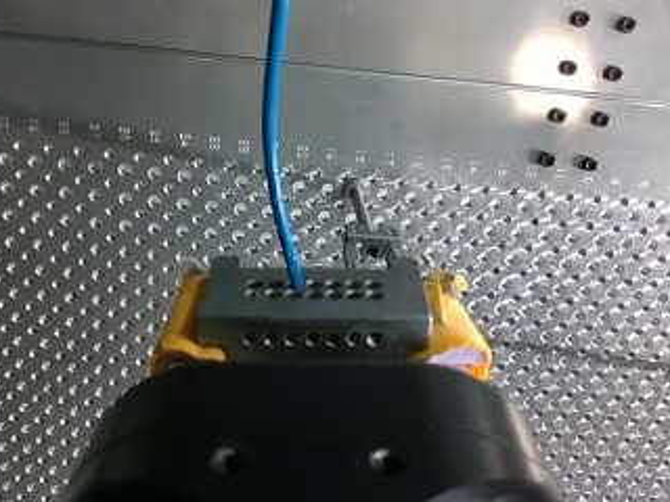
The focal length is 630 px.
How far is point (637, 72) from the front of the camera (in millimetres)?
440

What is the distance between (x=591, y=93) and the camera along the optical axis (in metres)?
0.45

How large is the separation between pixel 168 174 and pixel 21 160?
0.10 meters

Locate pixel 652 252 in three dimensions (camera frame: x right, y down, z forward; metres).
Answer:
(0.240, 0.001, 0.486)

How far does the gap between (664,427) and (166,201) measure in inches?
17.79

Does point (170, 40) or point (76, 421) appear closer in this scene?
point (170, 40)

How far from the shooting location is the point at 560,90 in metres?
0.45

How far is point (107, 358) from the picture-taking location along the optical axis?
0.51 m

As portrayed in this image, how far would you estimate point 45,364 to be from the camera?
0.51 m

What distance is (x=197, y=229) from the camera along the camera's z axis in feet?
1.54

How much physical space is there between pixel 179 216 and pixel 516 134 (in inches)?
9.88

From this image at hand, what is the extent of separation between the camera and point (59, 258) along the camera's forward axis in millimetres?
475

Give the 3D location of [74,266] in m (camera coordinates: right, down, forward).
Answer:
(-0.199, 0.012, 0.478)

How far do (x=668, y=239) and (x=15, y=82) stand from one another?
19.03 inches

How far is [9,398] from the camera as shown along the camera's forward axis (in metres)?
0.52

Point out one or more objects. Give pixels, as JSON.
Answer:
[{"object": "grey connector", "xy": [310, 308]}, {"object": "blue cable", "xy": [275, 126]}]
